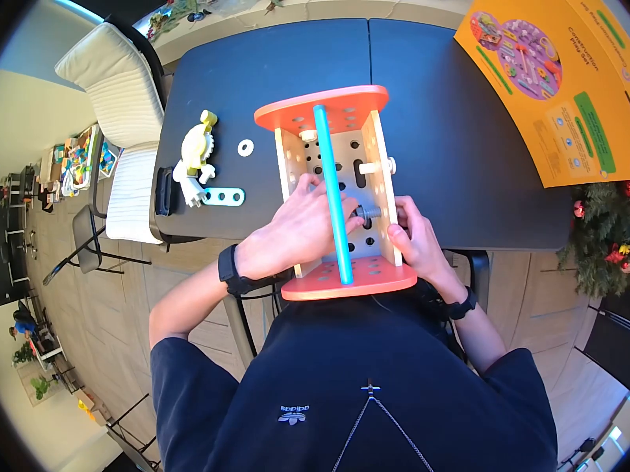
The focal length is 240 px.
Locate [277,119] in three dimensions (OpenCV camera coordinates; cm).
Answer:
(-5.8, -17.1, 32.6)

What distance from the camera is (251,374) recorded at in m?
0.304

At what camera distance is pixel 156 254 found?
4.464 ft

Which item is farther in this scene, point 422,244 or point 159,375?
point 422,244

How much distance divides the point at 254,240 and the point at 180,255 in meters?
1.286

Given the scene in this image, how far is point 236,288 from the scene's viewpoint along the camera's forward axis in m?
0.283

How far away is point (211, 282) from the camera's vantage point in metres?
0.284

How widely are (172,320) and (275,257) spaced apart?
180 mm

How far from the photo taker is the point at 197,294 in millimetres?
284

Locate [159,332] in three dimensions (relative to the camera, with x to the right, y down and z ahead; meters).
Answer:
(-0.230, 0.143, 0.281)

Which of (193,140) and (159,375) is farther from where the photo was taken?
(193,140)

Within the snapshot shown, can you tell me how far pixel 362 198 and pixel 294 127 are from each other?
16.2 cm

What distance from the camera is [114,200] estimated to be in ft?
3.107

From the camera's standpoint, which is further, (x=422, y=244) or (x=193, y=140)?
(x=193, y=140)

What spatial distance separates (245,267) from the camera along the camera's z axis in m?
0.281

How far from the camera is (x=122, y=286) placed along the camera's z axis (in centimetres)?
144.8

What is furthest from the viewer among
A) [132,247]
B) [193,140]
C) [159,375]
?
[132,247]

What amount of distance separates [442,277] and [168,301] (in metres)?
0.407

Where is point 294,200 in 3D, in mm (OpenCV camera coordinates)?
(-28, -48, 321)

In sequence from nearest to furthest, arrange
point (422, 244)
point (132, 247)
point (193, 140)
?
1. point (422, 244)
2. point (193, 140)
3. point (132, 247)

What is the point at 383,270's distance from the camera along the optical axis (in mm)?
316

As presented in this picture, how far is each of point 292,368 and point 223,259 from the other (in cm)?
17.9

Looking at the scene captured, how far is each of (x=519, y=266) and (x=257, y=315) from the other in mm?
1467
